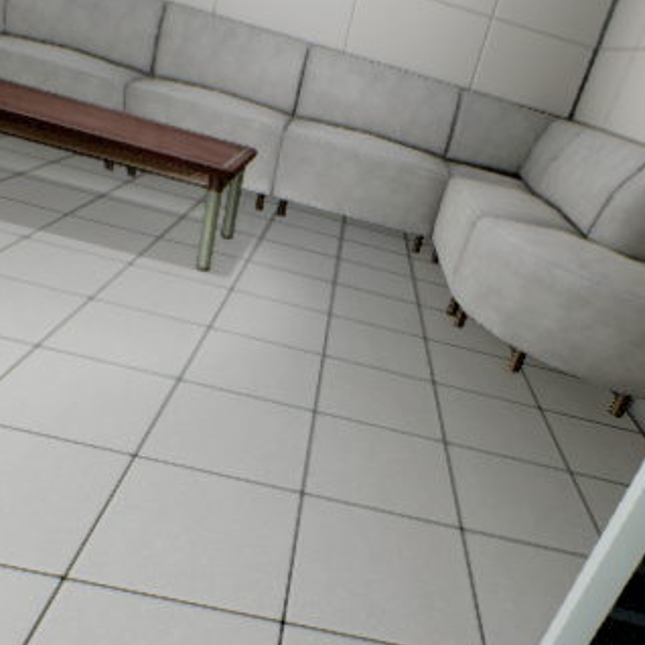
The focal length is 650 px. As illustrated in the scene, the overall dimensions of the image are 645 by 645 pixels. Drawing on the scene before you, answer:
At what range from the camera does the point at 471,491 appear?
2107 millimetres

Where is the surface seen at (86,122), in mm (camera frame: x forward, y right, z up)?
(3375, -1139, 946)

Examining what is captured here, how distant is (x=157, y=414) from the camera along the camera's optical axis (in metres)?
2.11

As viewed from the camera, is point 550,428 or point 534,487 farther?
point 550,428

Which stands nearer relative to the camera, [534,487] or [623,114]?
[534,487]

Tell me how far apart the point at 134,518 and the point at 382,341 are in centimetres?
172

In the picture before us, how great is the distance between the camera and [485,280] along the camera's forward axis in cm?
321

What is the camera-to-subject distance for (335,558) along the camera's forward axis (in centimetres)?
167

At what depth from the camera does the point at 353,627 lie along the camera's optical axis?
1.46m

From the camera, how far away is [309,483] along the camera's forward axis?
195 centimetres

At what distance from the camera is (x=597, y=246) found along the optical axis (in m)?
3.17

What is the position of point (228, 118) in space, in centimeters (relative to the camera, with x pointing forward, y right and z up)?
(458, -61, 132)

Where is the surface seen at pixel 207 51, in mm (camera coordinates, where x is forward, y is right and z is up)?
(5049, -811, 1923)

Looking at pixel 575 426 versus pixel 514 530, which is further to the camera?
pixel 575 426

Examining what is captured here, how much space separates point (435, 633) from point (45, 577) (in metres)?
0.92

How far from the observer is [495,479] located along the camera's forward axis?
221 centimetres

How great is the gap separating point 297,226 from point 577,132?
2.00 metres

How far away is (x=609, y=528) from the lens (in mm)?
1305

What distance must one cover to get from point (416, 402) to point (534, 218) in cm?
154

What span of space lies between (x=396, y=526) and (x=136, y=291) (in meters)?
1.71

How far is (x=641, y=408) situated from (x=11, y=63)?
436 centimetres

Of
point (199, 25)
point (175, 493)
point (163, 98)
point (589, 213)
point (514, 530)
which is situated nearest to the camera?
point (175, 493)

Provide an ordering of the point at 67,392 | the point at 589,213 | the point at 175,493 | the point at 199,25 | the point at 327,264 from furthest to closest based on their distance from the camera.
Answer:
the point at 199,25 > the point at 327,264 > the point at 589,213 > the point at 67,392 > the point at 175,493
